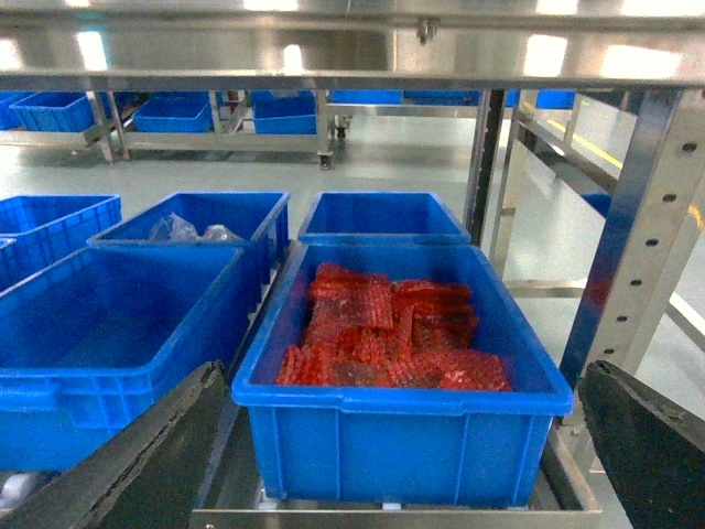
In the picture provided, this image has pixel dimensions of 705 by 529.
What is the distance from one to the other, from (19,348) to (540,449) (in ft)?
2.47

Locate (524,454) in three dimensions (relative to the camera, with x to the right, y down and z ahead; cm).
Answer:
(17.5, 19.4, 47.0)

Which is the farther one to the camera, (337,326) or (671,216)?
(337,326)

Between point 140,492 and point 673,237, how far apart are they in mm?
514

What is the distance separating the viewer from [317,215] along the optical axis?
111.7 cm

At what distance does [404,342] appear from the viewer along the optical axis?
682 mm

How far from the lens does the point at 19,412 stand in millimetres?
494

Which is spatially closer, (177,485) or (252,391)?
(177,485)

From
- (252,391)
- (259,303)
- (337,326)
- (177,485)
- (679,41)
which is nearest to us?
(177,485)

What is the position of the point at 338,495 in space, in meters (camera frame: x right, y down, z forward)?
(-0.025, 0.255, 0.505)

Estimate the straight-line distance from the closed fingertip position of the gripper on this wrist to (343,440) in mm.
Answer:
401

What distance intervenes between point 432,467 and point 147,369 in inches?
12.93

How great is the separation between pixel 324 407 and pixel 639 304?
1.231 feet

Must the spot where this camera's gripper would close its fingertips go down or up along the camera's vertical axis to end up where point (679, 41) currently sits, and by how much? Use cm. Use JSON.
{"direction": "up", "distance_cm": 20.0}

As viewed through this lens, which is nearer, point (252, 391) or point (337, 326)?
point (252, 391)

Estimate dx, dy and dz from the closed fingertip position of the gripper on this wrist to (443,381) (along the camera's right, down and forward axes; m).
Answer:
(0.101, 0.121, 0.484)

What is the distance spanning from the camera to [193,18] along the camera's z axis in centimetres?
33.8

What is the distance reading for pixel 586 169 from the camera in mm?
683

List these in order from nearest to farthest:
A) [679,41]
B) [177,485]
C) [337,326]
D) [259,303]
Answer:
[177,485] → [679,41] → [337,326] → [259,303]

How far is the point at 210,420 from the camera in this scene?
0.09 metres

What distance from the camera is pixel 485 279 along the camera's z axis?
753mm

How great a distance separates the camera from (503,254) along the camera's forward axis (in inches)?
45.53

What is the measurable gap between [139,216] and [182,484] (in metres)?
1.14

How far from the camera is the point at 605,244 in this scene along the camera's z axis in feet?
1.72

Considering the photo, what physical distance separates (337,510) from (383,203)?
952 millimetres

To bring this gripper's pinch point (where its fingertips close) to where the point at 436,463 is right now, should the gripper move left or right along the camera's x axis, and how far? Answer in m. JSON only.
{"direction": "right", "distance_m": 0.074}

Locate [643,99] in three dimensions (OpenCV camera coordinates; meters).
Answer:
(0.265, -0.162, 0.411)
